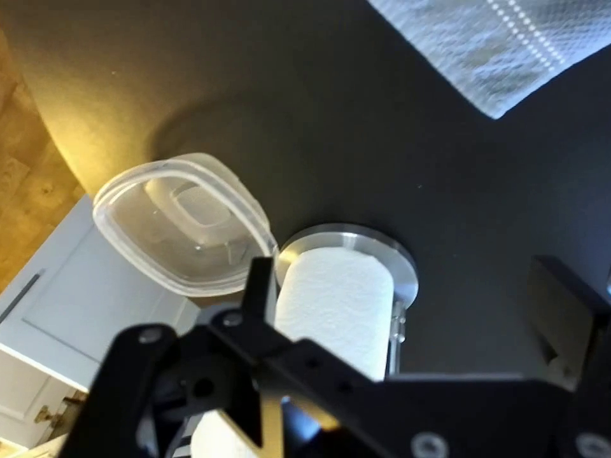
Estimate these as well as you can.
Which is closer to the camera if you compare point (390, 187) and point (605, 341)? Out of point (390, 187) and point (605, 341), closest to the camera is point (605, 341).
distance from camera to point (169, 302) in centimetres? From the viewpoint of this photo, point (169, 302) is 138.6 cm away.
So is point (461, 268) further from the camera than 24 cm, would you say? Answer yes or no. yes
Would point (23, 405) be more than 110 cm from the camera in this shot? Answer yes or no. yes
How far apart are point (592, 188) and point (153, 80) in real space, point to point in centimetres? A string stretched from point (592, 188) to point (153, 80) would measure 40.5 cm.
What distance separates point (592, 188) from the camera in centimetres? Point (592, 188) is at a depth of 41.0 cm.
